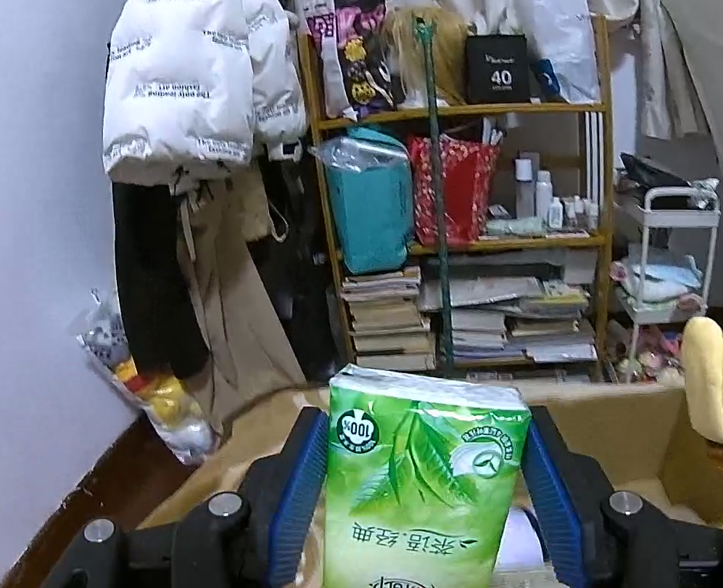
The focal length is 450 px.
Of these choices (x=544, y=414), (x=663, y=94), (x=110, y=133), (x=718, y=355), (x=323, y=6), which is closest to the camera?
(x=544, y=414)

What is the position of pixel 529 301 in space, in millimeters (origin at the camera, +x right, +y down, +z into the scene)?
(420, 18, 1073)

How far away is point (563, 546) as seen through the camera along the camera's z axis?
71 mm

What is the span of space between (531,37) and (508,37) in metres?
0.067

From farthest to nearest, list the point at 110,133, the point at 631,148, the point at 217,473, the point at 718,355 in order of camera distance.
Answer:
1. the point at 631,148
2. the point at 110,133
3. the point at 217,473
4. the point at 718,355

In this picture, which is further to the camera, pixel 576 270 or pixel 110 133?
pixel 576 270

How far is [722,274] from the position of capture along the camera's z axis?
1.132m

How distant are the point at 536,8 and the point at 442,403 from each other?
104.7 centimetres

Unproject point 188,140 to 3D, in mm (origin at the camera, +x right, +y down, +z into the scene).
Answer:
(-287, -245, 660)

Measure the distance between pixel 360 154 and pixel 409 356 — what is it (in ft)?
1.718

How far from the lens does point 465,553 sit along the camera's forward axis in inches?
4.17

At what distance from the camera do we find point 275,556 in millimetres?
71

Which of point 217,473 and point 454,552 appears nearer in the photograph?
point 454,552

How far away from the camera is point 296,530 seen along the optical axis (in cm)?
8.5

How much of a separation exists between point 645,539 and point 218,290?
1.057 meters

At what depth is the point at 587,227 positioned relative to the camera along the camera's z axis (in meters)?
1.006

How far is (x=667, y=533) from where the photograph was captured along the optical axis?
0.189 ft

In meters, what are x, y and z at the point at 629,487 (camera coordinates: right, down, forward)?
(0.237, 0.177, 0.323)

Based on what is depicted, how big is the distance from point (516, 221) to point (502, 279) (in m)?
0.153

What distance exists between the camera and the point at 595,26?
78.8 cm

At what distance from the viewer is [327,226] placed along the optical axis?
1056 millimetres

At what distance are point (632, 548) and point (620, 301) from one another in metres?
1.051
